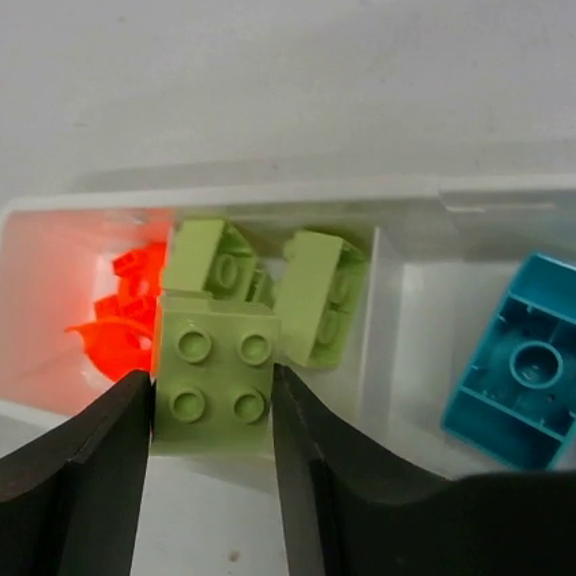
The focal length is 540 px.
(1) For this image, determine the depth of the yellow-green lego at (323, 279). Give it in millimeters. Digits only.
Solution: 191
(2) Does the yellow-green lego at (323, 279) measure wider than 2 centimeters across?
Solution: Yes.
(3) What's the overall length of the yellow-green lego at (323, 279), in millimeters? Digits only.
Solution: 47
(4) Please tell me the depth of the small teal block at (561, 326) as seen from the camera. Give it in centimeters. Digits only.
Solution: 14.8
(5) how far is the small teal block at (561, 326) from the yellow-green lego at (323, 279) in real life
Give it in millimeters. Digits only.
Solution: 74
